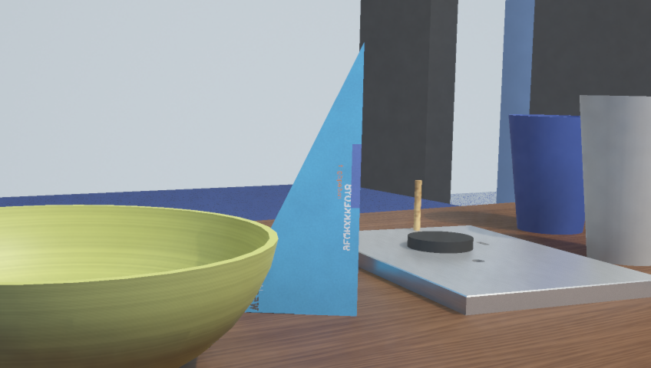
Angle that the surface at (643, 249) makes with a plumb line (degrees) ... 6°
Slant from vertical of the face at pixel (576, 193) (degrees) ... 7°
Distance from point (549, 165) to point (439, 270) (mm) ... 207 millimeters
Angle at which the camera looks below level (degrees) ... 6°
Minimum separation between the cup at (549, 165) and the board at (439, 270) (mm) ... 57 millimeters
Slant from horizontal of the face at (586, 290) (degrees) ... 89°
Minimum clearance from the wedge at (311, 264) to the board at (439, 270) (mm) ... 6 millimeters
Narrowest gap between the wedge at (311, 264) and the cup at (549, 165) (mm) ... 193 millimeters
